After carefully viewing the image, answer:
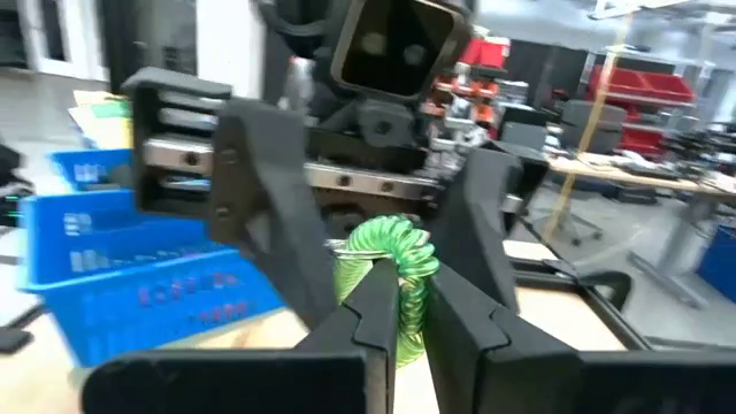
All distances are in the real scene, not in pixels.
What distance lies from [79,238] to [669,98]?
5414 mm

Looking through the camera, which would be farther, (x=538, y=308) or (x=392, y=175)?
(x=538, y=308)

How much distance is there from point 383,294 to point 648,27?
5930 millimetres

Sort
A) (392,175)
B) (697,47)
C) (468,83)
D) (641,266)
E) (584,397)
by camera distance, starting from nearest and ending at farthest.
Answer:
(584,397) < (392,175) < (468,83) < (641,266) < (697,47)

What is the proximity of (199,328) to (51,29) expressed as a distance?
6.52 m

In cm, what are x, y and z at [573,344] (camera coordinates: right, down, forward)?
(27.0, 17.8, 48.7)

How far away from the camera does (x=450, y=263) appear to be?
0.14 m

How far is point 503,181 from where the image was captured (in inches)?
6.11

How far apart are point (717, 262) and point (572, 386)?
11.559 ft

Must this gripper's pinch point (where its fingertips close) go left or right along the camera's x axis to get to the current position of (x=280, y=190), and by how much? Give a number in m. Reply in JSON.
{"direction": "left", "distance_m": 0.038}

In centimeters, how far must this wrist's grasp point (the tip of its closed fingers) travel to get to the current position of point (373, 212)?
6.8

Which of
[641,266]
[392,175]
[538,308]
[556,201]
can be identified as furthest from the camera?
[556,201]

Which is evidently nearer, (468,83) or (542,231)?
(468,83)

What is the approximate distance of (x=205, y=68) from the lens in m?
4.88

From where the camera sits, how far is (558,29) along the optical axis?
4659mm

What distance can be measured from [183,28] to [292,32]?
561.5 cm

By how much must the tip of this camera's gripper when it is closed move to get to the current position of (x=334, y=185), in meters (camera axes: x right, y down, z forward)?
(-0.026, -0.029, 0.047)

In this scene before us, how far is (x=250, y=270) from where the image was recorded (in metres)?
0.21

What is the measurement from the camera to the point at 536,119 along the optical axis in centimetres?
201.1

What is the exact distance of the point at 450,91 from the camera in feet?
6.65

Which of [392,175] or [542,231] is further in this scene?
[542,231]

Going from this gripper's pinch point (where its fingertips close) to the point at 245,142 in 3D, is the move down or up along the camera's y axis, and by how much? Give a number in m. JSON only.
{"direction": "up", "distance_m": 0.040}

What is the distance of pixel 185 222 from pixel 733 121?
595.9 centimetres

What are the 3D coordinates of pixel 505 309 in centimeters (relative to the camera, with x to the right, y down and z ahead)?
(2.6, 1.9, 7.1)

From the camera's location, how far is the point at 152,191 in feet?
0.49

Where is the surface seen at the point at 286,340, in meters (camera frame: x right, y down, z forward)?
(-0.095, 0.151, 0.425)

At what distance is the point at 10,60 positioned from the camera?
16.172 ft
